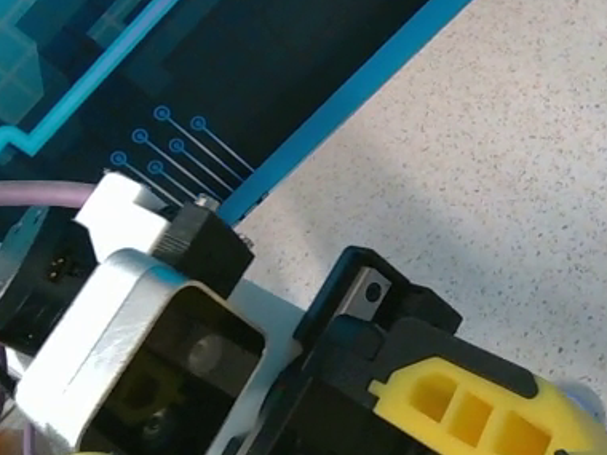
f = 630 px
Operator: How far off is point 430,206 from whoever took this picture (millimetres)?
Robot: 553 mm.
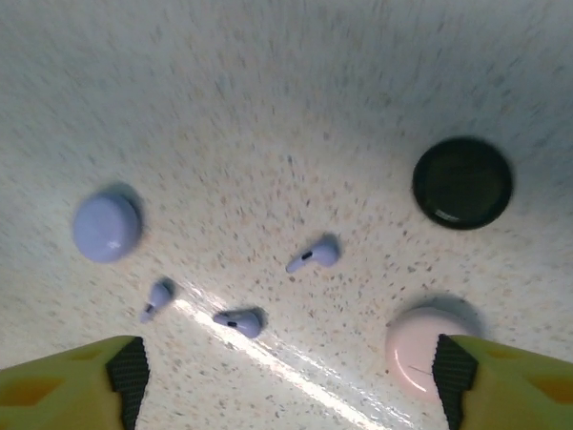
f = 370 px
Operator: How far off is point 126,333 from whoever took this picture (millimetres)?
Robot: 267 mm.
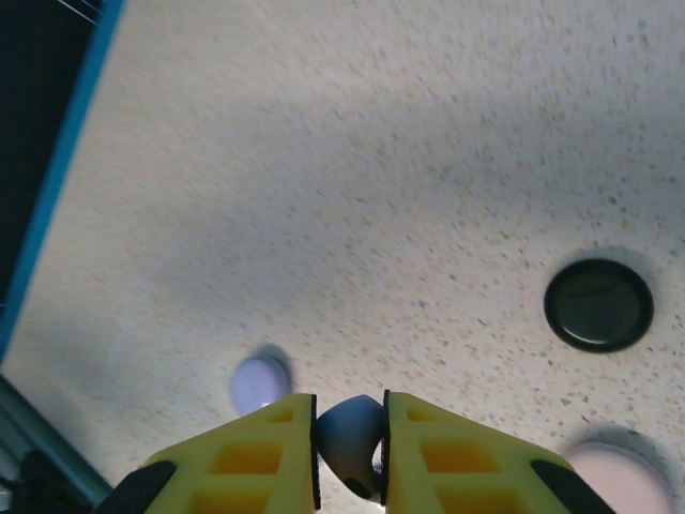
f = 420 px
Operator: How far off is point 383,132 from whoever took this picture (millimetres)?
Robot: 315 mm.
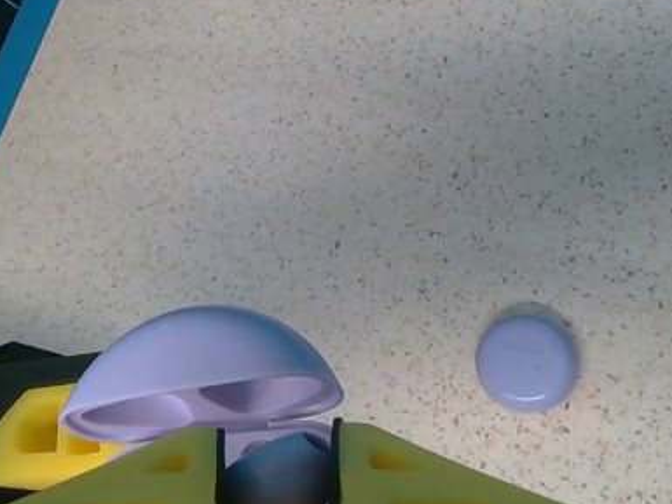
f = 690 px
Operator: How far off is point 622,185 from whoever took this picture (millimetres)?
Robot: 384 mm.
